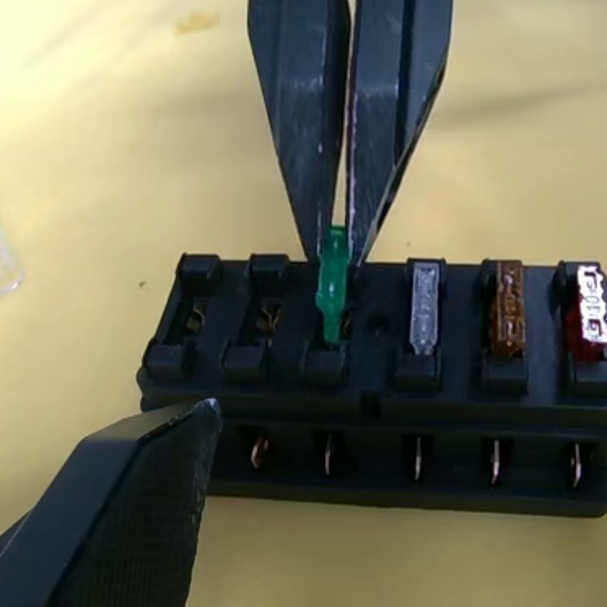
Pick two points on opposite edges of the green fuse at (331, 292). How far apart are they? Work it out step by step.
Real span ≈ 2.3 cm
Opposite edges: (327, 342), (337, 225)
Span in pixels = √((337 - 327)² + (342 - 225)²) = 117 px
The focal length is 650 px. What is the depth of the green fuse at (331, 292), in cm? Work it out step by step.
Depth = focal length · real span / span in pixels = 650 · 2.3 / 117 = 12.8 cm
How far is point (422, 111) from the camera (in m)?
0.111
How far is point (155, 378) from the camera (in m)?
0.126
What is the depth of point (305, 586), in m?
0.125
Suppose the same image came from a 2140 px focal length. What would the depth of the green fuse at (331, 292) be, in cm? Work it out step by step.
Depth = focal length · real span / span in pixels = 2140 · 2.3 / 117 = 42.1 cm
